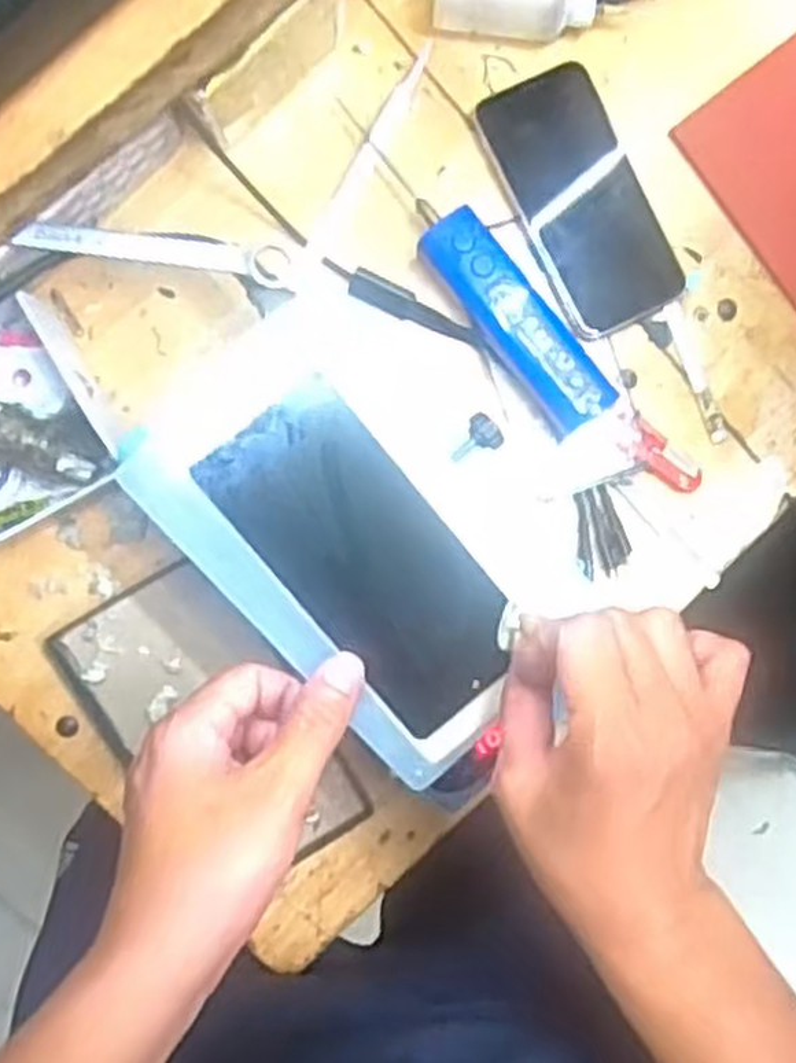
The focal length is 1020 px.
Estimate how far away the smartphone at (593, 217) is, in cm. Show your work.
Edge pixels: (522, 82), (637, 323)
Real size across the line of sight ≈ 14.8 cm
Apparent size = √((637 - 522)² + (323 - 82)²) = 267 px
Depth = focal length × real size / apparent size = 1020 × 14.8 / 267 = 56.5 cm
